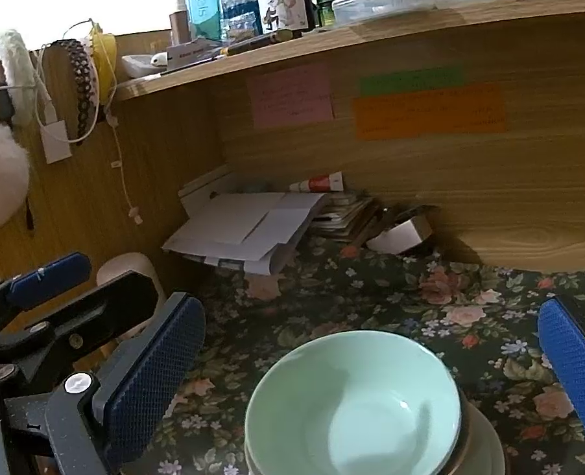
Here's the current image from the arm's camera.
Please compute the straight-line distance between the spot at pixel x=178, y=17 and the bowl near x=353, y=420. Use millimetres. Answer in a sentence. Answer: The distance separating the spot at pixel x=178, y=17 and the bowl near x=353, y=420 is roughly 465 millimetres.
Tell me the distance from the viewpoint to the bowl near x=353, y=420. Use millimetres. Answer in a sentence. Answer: The bowl near x=353, y=420 lies at roughly 292 millimetres from the camera.
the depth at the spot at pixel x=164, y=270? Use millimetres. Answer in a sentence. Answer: Relative to the camera, the spot at pixel x=164, y=270 sits at a depth of 588 millimetres.
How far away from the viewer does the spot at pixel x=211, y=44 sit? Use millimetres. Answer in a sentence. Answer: In camera coordinates, the spot at pixel x=211, y=44 has a depth of 432 millimetres.
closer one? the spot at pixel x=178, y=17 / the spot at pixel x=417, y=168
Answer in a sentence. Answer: The nearer to the camera, of the spot at pixel x=178, y=17 and the spot at pixel x=417, y=168, is the spot at pixel x=178, y=17.
